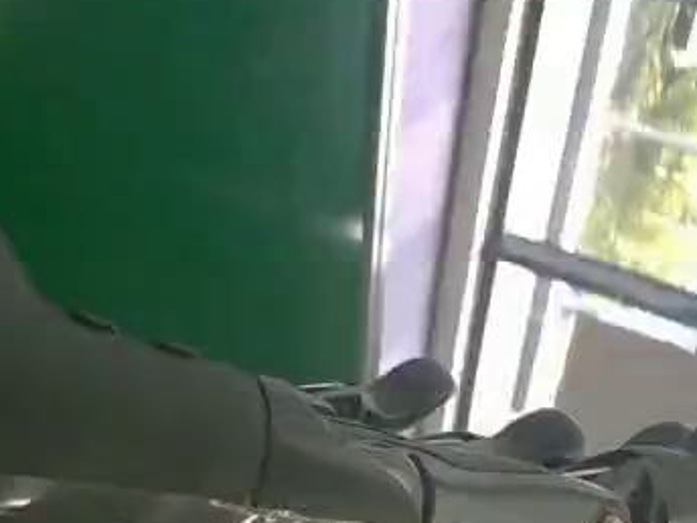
how far is the point at 695,311 from the point at 562,244 in real life
[feet] Just the number.
2.1
At what distance from the camera does the point at 679,286 appear? [feet] Just the number.
11.1
the depth at the point at 637,398? [feet] Just the number.
11.6
Would the point at 695,311 be more than 23ft from the camera in this shot?
No
whether the point at 562,244 is farther from the viewer than the point at 679,29
Yes
